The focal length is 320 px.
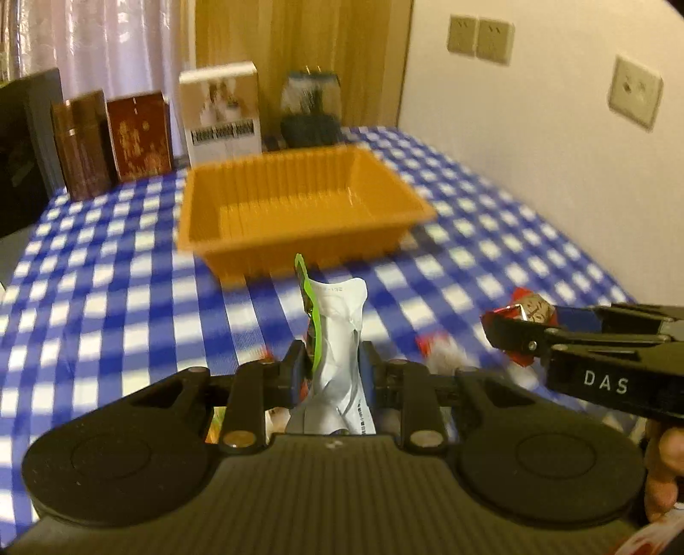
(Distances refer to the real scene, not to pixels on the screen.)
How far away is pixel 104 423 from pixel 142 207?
0.473 m

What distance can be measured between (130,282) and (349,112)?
0.629 metres

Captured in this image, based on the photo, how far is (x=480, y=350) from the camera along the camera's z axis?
0.898ft

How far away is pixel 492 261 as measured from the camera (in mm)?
381

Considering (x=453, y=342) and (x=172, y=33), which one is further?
(x=172, y=33)

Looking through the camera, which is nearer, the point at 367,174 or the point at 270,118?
the point at 367,174

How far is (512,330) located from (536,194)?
459mm

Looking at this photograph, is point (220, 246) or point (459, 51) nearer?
point (220, 246)

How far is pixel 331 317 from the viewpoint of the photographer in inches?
6.25

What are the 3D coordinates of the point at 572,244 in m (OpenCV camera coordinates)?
(0.404, -0.043, 0.426)

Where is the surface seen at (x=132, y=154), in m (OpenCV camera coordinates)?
(-0.361, -0.208, 0.464)

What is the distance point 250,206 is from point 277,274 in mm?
155

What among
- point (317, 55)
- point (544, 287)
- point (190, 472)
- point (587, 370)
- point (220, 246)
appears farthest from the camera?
point (317, 55)

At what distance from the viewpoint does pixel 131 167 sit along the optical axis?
0.478 metres

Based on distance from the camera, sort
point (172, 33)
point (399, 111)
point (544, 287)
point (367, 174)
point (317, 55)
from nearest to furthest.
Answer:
point (544, 287) < point (367, 174) < point (317, 55) < point (399, 111) < point (172, 33)

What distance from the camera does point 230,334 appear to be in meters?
0.279

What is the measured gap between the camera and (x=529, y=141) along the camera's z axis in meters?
0.462

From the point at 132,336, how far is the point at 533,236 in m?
0.554

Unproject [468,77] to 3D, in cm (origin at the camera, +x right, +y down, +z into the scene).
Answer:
(28.2, -40.1, 53.2)

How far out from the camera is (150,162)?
0.491 m

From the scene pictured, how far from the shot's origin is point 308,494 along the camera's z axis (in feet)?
0.148

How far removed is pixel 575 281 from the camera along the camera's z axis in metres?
0.355

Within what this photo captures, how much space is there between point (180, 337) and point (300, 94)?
48.0 cm
